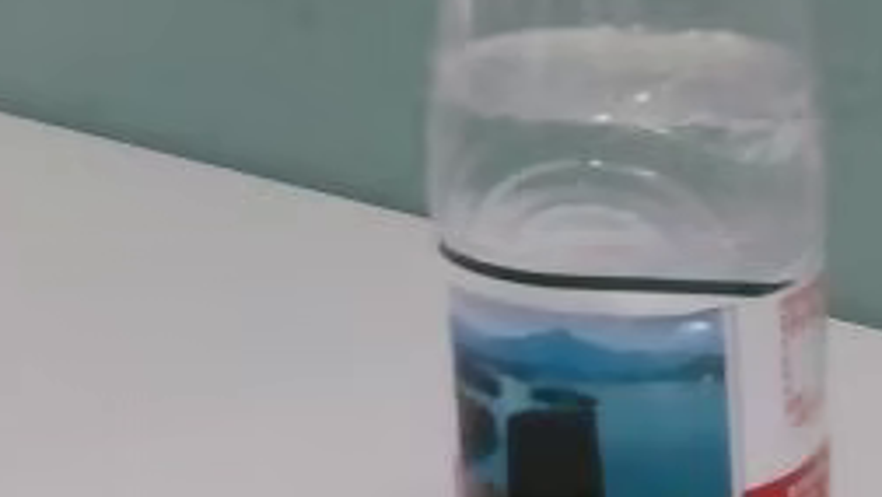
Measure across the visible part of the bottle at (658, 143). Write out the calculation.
Physical size ≈ 6.1 cm
Edge pixels: (428, 150), (819, 139)
Apparent size = √((819 − 428)² + (150 − 139)²) = 391 px
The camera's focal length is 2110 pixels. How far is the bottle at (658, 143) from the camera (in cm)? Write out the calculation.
Depth = focal length × physical size / apparent size = 2110 × 6.1 / 391 = 32.9 cm
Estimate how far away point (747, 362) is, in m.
0.322
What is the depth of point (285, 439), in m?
0.597
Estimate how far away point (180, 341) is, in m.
0.677
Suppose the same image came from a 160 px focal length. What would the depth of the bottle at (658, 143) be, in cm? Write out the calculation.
Depth = focal length × physical size / apparent size = 160 × 6.1 / 391 = 2.5 cm
